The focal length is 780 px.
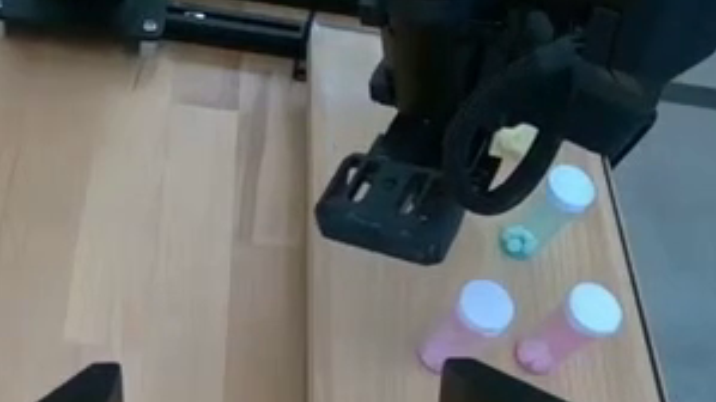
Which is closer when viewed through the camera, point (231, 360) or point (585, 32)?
point (585, 32)

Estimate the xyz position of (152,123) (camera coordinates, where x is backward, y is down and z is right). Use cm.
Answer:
(-51.8, -5.3, -14.1)

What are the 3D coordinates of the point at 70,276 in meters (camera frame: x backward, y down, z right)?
(-0.436, 0.044, -0.170)

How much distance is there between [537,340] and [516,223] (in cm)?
9.1

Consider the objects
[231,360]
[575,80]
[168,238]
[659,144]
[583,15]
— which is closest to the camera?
[583,15]

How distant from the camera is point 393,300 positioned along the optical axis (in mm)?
439

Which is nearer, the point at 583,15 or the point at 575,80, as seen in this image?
the point at 583,15

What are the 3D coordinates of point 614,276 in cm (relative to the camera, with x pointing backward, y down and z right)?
(-49.5, 4.6, 15.1)

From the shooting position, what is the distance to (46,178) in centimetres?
46.9

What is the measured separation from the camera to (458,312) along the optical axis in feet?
1.234

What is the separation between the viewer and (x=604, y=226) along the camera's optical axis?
517mm

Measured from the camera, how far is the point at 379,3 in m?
0.322

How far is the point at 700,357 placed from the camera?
1.584 metres

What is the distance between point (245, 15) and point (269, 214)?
6.49 inches

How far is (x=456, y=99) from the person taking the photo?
0.335 metres

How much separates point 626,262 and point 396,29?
25.8cm

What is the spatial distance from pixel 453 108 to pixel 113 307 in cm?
22.6

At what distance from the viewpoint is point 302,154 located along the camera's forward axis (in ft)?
1.765

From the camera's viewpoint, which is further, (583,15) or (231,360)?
(231,360)

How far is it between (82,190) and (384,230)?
0.243m

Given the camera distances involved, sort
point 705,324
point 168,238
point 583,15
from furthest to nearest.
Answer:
point 705,324, point 168,238, point 583,15

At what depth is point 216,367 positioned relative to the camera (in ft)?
1.415

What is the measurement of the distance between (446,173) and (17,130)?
305mm
